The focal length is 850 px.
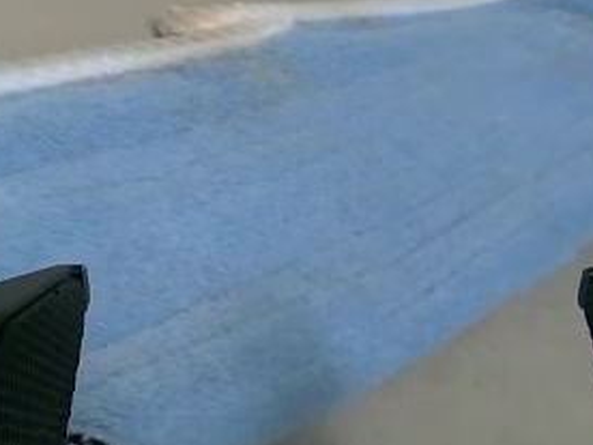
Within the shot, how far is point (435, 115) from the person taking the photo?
266mm

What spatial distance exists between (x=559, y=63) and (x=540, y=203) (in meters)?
0.100

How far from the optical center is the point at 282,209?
0.662 ft

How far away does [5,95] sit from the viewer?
18.6 cm

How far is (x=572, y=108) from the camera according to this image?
12.19 inches

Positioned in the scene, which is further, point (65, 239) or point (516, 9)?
point (516, 9)

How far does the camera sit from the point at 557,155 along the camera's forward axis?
0.280 meters

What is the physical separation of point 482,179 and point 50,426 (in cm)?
18.5

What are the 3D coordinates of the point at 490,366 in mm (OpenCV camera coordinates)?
(45, 33, 199)

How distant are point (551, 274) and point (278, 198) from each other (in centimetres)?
8.2

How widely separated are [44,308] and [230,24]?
17.7cm

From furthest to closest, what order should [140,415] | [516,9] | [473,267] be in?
[516,9] > [473,267] > [140,415]

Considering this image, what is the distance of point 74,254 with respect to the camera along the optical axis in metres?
0.164

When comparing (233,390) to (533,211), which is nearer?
(233,390)

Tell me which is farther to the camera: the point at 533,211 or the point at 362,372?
the point at 533,211

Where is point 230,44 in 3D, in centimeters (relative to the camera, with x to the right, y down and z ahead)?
(-1.9, -5.1, 24.1)

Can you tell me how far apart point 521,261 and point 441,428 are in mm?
68

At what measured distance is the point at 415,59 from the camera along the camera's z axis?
0.932ft

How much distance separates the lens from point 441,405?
7.23 inches

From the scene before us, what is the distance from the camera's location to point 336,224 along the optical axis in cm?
20.7

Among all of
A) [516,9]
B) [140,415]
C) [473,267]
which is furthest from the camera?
[516,9]

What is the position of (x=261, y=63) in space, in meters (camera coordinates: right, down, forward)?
(-0.010, -0.045, 0.240)
